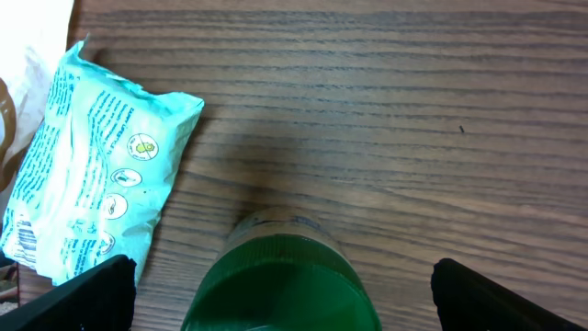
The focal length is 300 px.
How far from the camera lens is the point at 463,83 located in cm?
17.5

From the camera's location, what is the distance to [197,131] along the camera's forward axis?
169 mm

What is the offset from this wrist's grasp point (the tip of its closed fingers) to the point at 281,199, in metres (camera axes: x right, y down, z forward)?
(-0.006, -0.015, 0.078)

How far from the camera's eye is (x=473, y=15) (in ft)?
0.568

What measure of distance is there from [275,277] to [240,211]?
0.090m

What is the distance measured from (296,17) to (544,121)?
0.527 ft

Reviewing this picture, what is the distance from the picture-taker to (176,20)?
0.166 meters

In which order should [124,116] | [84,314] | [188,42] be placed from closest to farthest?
[84,314] → [124,116] → [188,42]

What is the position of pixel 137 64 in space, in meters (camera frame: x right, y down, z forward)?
(-0.087, -0.056, 0.166)

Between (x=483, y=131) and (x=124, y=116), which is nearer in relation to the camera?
(x=124, y=116)

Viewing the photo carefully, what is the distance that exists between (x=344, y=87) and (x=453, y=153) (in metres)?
0.075

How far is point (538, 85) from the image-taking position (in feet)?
0.579

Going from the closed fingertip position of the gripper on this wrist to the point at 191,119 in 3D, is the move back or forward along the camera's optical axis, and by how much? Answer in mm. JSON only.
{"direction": "forward", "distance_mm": 41}

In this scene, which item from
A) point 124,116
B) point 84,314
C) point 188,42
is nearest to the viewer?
point 84,314

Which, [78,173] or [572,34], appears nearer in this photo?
[78,173]

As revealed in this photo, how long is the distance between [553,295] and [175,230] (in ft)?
0.766

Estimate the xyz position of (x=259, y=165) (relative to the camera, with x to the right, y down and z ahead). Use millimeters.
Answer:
(-18, 1, 171)

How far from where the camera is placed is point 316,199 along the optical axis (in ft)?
0.570

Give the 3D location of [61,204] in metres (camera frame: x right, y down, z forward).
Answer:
(-0.110, 0.019, 0.140)

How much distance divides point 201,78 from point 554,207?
0.737 ft

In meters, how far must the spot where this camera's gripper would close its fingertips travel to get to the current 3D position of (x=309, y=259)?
0.009

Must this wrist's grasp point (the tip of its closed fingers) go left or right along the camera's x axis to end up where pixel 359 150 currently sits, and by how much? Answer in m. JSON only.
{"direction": "right", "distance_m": 0.040}

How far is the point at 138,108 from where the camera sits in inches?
5.02

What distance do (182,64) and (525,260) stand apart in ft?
0.774

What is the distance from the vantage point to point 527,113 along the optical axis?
17.7 cm

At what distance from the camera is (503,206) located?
17.9cm

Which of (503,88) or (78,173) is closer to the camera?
(78,173)
